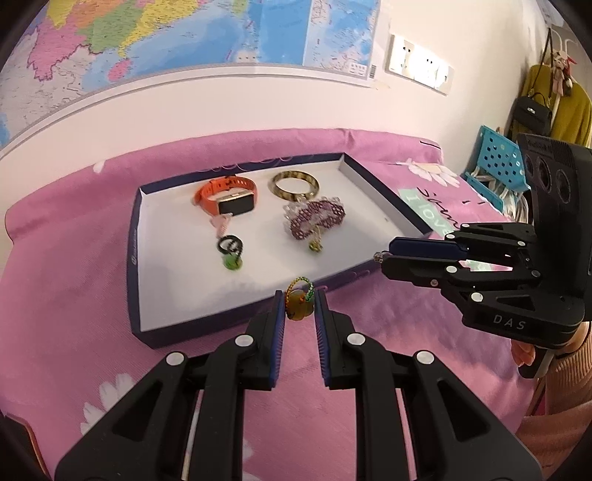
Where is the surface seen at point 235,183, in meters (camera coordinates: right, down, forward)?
(-0.080, -0.070, 0.276)

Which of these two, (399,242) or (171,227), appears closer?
(399,242)

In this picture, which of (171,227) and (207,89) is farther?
(207,89)

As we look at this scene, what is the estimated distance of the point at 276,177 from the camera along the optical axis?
0.959 feet

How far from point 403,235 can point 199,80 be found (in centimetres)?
35.0

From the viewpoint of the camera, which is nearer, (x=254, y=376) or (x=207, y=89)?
(x=254, y=376)

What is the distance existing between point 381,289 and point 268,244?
0.385ft

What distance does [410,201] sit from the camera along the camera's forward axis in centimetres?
31.7

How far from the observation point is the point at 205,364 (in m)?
0.070

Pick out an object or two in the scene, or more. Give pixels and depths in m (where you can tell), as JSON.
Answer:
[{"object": "bangle", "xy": [295, 184]}, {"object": "pink flowered bedspread", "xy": [74, 281]}, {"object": "amber pendant", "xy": [297, 308], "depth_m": 0.119}, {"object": "shallow box", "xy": [135, 259], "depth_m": 0.160}, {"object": "purple beaded bracelet", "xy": [317, 218]}, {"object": "green charm", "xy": [230, 252], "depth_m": 0.199}]

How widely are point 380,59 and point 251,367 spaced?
1.607ft

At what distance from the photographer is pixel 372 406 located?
0.157 ft

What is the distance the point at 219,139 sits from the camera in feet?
1.008

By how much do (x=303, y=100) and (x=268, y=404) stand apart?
404 mm

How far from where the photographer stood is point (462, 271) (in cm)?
10.9

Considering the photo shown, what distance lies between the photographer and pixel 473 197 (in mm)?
380

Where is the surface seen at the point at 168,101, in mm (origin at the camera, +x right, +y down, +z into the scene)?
(-185, -196, 242)

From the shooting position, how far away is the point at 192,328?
0.441 ft
